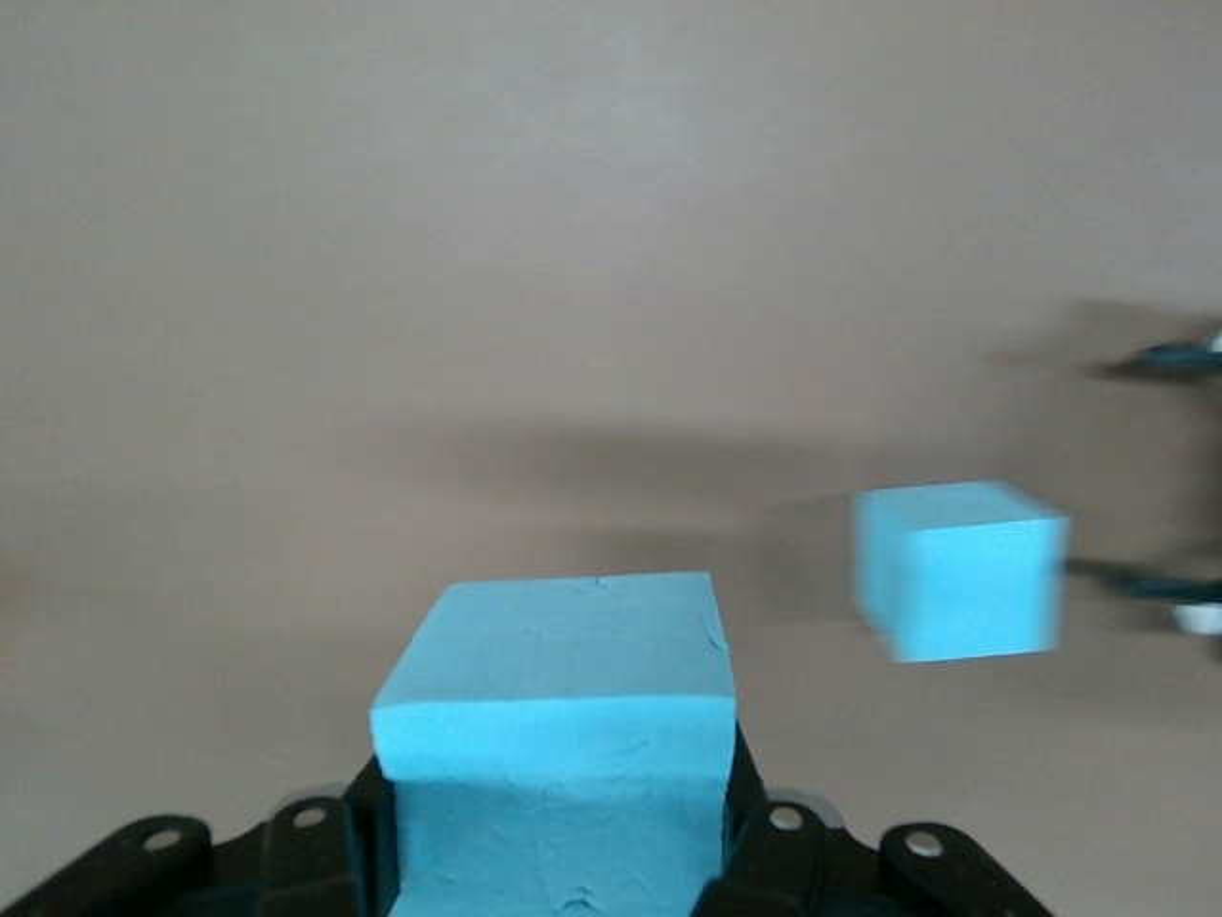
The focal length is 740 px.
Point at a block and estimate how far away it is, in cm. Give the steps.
Pixel: (554, 715)
Edges: (375, 745), (732, 745)
Apparent size = 732 - 375 = 357 px
Real size ≈ 6.2 cm
Depth = focal length * real size / apparent size = 740 * 6.2 / 357 = 12.9 cm
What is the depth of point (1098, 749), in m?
0.398
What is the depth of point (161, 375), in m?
0.337
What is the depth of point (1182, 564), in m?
0.370
